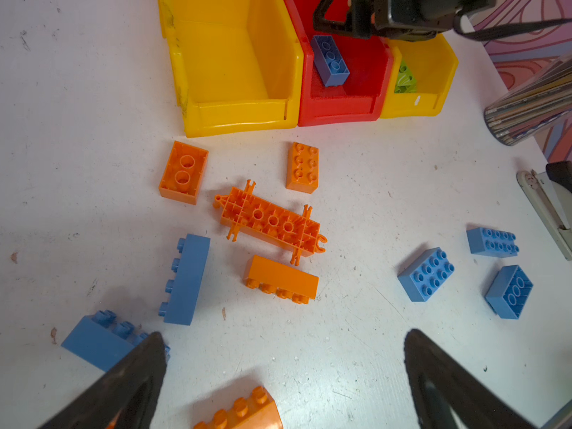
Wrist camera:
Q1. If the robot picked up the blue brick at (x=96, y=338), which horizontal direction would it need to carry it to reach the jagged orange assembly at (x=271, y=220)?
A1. right

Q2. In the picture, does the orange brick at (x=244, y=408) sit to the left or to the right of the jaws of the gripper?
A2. left

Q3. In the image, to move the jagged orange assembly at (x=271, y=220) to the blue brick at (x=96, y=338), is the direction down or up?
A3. down

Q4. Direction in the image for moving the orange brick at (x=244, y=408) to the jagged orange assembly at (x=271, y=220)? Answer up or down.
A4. up

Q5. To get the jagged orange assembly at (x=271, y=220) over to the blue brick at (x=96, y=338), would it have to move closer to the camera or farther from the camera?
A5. closer

